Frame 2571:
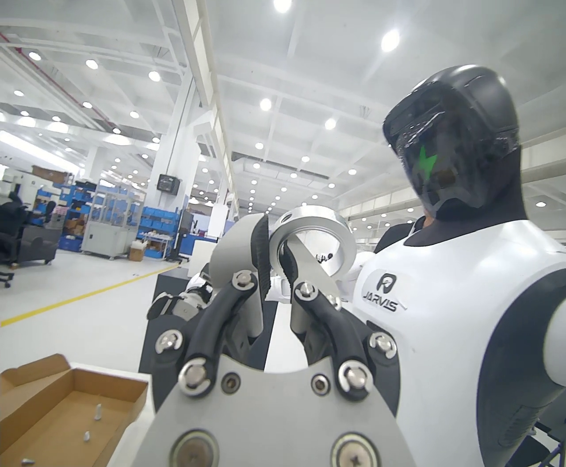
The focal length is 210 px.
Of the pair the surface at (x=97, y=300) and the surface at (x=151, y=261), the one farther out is the surface at (x=151, y=261).
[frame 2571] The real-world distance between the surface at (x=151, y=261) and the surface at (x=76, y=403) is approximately 656 cm.
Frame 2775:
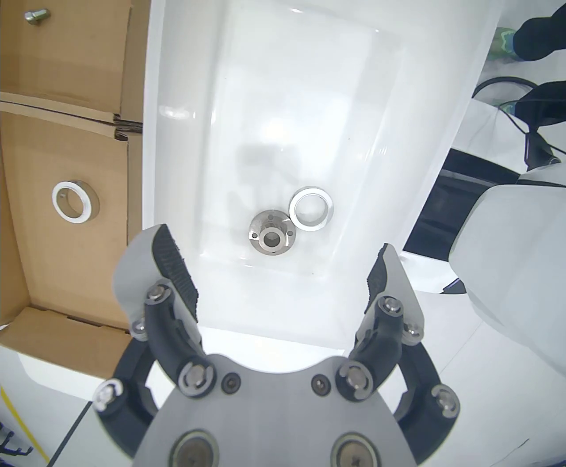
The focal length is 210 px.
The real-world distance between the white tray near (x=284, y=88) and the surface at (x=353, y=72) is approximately 7 cm.
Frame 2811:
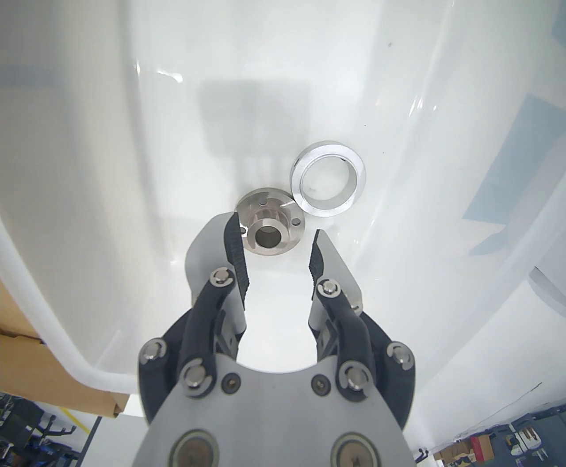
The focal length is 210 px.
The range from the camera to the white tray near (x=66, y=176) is 12 cm.
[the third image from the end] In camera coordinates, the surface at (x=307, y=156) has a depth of 684 cm.
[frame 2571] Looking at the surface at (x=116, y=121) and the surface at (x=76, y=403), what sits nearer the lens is the surface at (x=76, y=403).
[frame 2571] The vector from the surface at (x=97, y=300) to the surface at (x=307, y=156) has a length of 637 cm.
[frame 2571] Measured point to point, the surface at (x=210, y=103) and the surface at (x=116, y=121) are 374 cm apart.
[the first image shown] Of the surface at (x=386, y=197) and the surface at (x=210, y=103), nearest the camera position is the surface at (x=210, y=103).
